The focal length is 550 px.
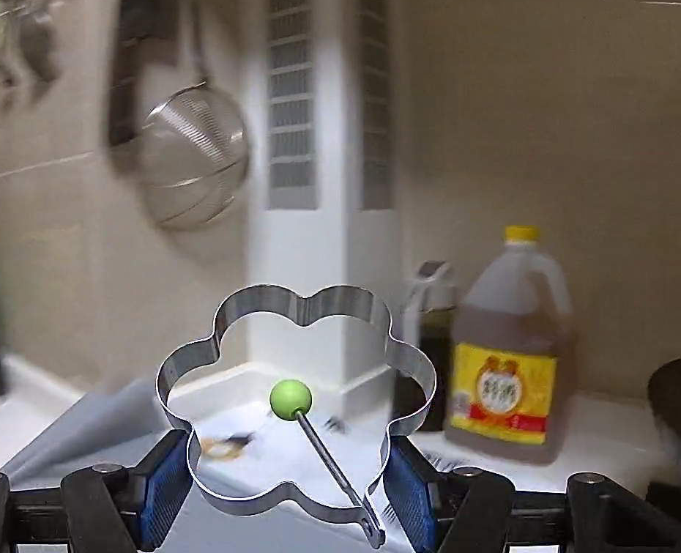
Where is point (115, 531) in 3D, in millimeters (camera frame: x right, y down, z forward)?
(-33, 38, 70)

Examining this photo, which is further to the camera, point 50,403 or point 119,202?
point 50,403

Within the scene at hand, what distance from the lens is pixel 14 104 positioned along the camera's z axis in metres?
0.626

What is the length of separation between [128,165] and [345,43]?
0.940 ft

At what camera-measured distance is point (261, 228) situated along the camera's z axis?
0.703 metres

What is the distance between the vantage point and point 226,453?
0.586 meters

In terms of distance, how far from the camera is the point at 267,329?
2.366ft

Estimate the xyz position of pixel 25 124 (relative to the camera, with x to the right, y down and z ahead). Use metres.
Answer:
(-0.399, -0.204, 0.607)

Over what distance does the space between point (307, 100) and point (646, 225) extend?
1.397ft

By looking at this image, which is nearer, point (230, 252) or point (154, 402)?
point (154, 402)

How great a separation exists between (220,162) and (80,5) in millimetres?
245

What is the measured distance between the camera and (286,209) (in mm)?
676

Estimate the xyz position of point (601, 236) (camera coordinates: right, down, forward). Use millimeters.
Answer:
(311, -52, 604)

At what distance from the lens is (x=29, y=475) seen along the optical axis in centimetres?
46.2

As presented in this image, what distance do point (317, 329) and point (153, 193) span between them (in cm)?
25.6

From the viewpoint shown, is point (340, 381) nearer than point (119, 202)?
No

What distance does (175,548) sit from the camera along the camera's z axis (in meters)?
0.404

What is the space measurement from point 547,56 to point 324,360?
47.3 cm

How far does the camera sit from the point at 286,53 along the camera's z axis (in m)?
0.644

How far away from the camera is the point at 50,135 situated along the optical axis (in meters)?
0.568

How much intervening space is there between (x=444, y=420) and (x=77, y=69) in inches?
22.93
